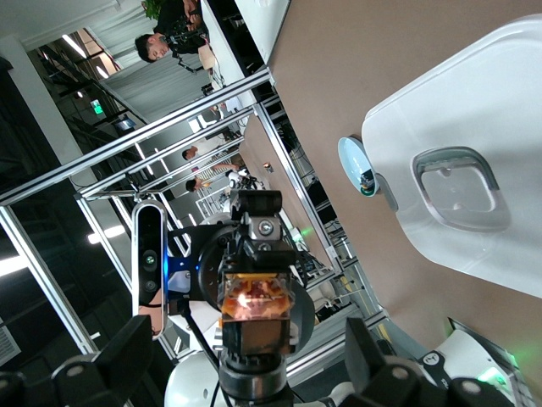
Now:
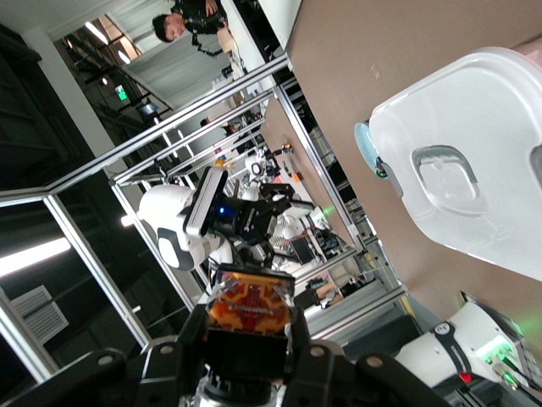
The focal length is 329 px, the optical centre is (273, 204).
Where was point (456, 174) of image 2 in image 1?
[470, 181]
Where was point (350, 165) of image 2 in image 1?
[331, 184]
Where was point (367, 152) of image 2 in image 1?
[351, 169]
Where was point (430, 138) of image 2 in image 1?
[439, 139]
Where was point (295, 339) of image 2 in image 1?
on the gripper
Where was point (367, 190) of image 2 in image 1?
[350, 209]
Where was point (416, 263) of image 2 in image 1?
[399, 287]
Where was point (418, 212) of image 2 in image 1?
[416, 228]
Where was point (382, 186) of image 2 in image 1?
[366, 204]
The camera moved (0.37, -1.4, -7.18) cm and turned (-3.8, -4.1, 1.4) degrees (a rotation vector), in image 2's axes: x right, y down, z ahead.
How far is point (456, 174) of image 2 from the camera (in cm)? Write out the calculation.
Match in image 1: (470, 181)
Lens distortion: small
Without the rotation = (470, 181) rotated by (3.8, 4.1, -1.4) degrees = (504, 152)
Shift in x = 504 - 456 = 48 px
Pixels from centre = 504 - 273 = 231 px
Depth = (focal length · move right - pixels from centre · move ahead) / shift = (329 · 0.37 - 231 · (-7.18)) / 48 = (121.73 - (-1658.58)) / 48 = 1780.31 / 48 = 37.1 cm
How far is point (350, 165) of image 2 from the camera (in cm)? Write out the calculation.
Match in image 1: (331, 184)
Lens distortion: small
Without the rotation = (331, 184) rotated by (3.8, 4.1, -1.4) degrees = (355, 160)
Shift in x = 355 - 350 = 5 px, too small to triangulate
Estimated depth ≈ 133.9 cm
